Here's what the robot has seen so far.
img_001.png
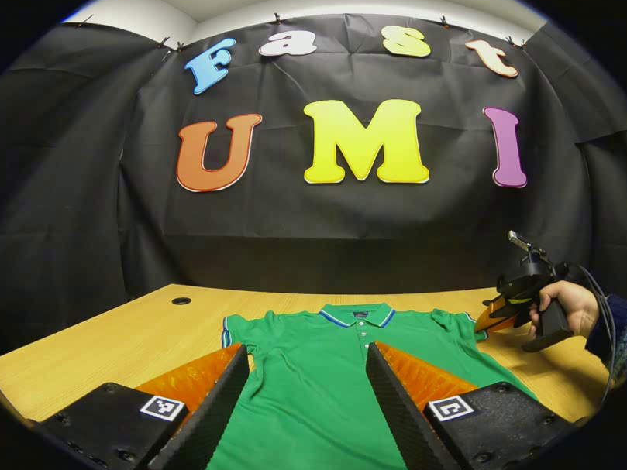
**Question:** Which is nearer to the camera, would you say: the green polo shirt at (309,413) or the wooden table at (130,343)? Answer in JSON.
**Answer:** {"result": "green polo shirt"}

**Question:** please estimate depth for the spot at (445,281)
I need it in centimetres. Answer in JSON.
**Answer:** {"result_cm": 63.0}

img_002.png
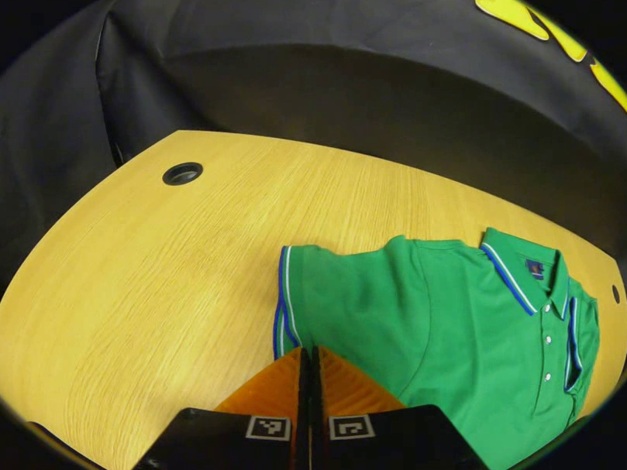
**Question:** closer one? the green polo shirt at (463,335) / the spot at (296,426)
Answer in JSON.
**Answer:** {"result": "spot at (296,426)"}

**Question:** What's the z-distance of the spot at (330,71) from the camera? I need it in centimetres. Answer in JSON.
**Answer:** {"result_cm": 24.7}

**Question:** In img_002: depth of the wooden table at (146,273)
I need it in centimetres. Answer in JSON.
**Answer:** {"result_cm": 16.9}

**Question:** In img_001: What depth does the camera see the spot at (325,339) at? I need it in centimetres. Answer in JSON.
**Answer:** {"result_cm": 38.8}

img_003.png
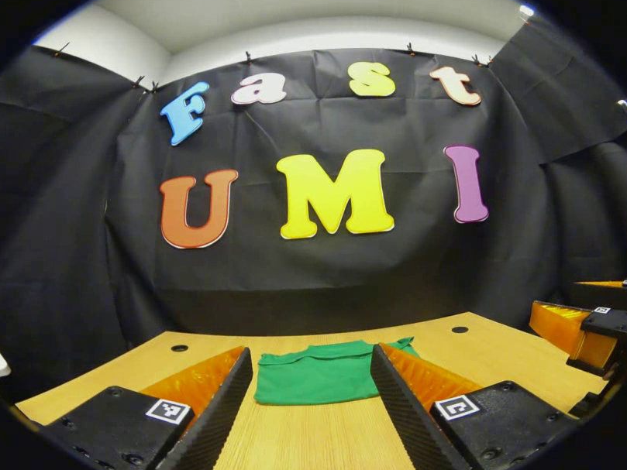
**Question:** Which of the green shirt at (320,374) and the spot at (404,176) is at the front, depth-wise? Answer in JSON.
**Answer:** {"result": "green shirt at (320,374)"}

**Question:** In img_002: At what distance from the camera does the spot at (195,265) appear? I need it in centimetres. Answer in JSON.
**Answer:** {"result_cm": 18.0}

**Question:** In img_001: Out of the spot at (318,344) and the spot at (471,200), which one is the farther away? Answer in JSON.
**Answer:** {"result": "spot at (471,200)"}

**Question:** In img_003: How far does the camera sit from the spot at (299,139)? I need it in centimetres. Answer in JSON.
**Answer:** {"result_cm": 76.9}

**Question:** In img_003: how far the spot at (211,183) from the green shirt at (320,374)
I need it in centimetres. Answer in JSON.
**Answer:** {"result_cm": 71.2}

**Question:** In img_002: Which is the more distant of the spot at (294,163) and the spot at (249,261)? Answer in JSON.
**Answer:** {"result": "spot at (294,163)"}

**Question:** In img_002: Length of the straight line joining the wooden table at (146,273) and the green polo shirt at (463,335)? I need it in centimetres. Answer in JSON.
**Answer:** {"result_cm": 25.9}

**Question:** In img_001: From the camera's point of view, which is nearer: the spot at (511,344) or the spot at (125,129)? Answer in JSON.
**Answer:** {"result": "spot at (511,344)"}

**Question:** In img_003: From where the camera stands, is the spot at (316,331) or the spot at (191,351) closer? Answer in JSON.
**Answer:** {"result": "spot at (191,351)"}

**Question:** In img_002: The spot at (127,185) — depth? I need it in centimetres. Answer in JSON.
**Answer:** {"result_cm": 25.1}

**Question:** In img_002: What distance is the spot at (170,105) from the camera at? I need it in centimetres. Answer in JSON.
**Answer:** {"result_cm": 33.2}

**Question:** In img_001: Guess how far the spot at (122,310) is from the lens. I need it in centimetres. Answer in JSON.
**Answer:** {"result_cm": 44.4}

